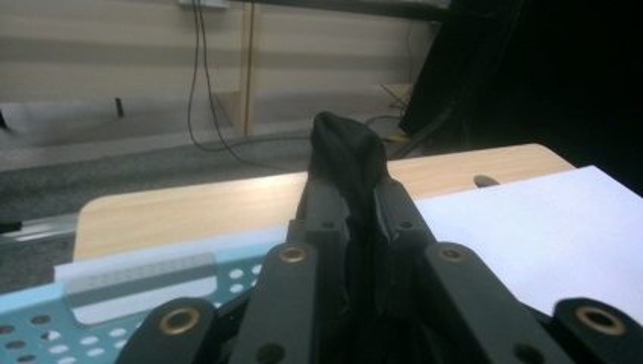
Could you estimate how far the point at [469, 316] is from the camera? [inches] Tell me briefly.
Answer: 2.0 in from the camera.
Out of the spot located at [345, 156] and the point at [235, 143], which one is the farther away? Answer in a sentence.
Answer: It would be the point at [235, 143].
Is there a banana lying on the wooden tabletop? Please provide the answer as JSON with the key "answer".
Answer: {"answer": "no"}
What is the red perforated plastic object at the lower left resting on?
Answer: It is light blue, not red; it rests on the table.
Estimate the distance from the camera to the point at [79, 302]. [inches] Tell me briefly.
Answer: Close to 7.2 in.
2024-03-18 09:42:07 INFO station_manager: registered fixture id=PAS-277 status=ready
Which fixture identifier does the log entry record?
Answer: PAS-277
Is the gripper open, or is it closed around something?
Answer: Closed around dark fabric.
